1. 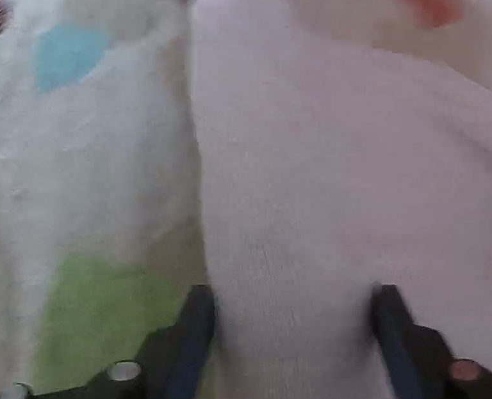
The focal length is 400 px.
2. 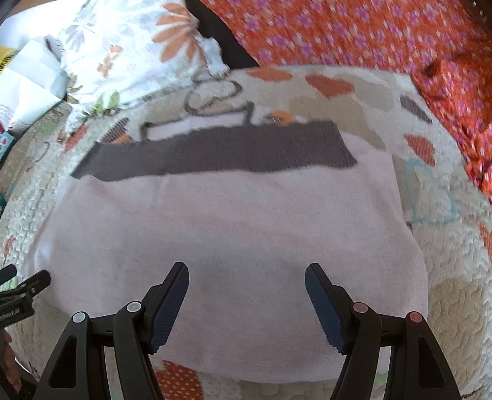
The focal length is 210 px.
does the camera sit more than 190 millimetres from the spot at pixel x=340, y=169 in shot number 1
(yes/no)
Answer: no
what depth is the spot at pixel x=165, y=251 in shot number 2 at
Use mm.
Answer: Approximately 150 millimetres.
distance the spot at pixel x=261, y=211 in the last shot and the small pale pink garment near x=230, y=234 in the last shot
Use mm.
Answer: That's roughly 30 millimetres.
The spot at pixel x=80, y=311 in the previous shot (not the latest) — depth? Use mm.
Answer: It's about 153 millimetres away.
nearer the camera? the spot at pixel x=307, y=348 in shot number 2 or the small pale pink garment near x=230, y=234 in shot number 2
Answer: Pretty sure it's the spot at pixel x=307, y=348 in shot number 2.
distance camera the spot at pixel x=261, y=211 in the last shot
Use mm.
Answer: About 163 millimetres.
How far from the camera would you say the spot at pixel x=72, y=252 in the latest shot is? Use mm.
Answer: The depth is 154 millimetres.
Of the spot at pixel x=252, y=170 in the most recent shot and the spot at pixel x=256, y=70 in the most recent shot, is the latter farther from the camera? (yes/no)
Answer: yes
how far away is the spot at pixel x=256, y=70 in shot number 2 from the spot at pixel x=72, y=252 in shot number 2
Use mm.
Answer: Somewhere around 419 millimetres.
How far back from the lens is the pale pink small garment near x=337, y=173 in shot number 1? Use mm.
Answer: Maybe 151 millimetres.
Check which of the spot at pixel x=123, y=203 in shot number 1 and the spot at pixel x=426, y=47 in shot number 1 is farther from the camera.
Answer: It would be the spot at pixel x=426, y=47 in shot number 1.
